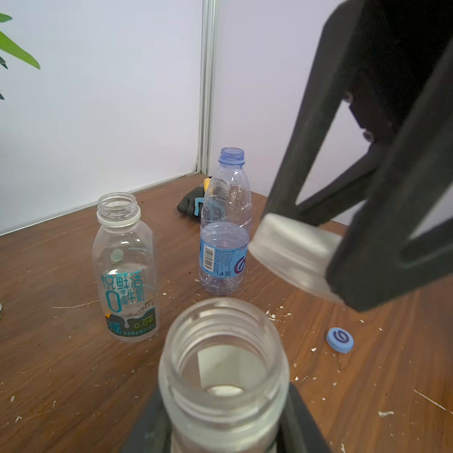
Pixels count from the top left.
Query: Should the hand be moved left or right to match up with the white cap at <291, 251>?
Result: right
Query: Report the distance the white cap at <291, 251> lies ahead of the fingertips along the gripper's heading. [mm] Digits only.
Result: 5
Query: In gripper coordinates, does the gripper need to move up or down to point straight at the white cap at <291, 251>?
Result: up
